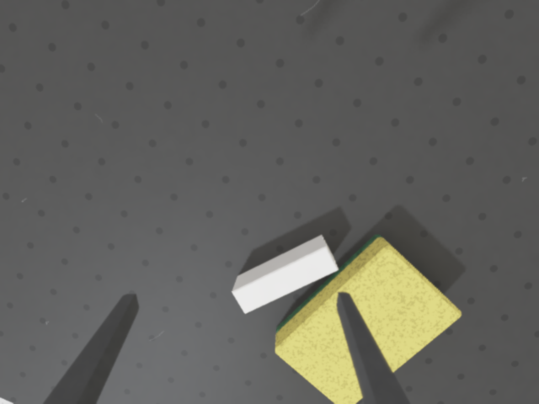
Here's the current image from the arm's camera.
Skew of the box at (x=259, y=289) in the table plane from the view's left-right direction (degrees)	28°
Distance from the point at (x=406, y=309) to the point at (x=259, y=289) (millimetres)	95 millimetres
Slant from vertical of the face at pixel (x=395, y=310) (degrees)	90°
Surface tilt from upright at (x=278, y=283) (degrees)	90°
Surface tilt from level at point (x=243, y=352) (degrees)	0°
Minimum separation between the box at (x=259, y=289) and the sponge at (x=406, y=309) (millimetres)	10 millimetres
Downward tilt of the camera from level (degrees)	78°
